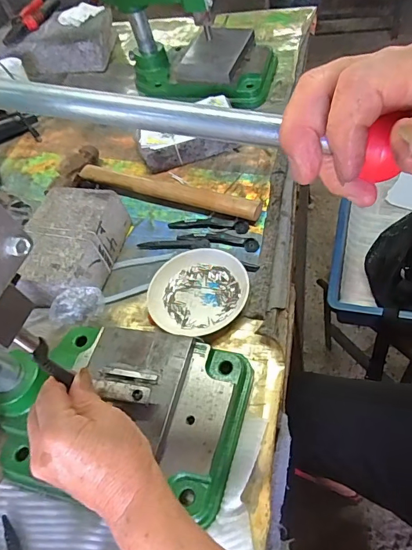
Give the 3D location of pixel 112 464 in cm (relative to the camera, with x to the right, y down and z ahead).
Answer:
(-5.8, 12.4, 28.9)

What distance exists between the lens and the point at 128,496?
283 millimetres

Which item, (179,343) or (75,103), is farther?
(179,343)

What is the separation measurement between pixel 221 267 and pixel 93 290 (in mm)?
150

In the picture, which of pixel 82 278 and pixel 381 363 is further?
pixel 381 363

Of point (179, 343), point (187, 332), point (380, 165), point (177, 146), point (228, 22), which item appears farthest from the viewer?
point (228, 22)

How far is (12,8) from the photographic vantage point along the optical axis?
1.58 m

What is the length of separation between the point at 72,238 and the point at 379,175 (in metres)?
0.42

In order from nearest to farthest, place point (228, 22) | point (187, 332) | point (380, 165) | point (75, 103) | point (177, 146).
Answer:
point (380, 165) → point (75, 103) → point (187, 332) → point (177, 146) → point (228, 22)

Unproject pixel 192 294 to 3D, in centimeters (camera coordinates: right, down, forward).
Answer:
(-1.0, 2.3, 51.3)

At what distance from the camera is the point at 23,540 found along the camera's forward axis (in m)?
0.41

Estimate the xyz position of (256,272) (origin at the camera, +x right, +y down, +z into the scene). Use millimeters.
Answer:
(68, -4, 509)

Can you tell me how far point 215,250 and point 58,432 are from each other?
29.0 cm

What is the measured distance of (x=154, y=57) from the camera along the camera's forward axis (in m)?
0.75

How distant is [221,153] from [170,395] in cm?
39.8

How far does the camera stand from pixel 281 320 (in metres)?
0.48

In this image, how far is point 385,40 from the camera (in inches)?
64.46

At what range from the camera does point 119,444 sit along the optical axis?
29.7cm

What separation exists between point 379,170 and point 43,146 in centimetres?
69.2

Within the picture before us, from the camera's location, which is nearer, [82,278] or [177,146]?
[82,278]

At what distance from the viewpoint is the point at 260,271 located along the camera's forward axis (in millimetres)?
503

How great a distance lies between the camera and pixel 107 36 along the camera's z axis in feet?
2.85

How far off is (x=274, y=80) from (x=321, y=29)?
1.19m
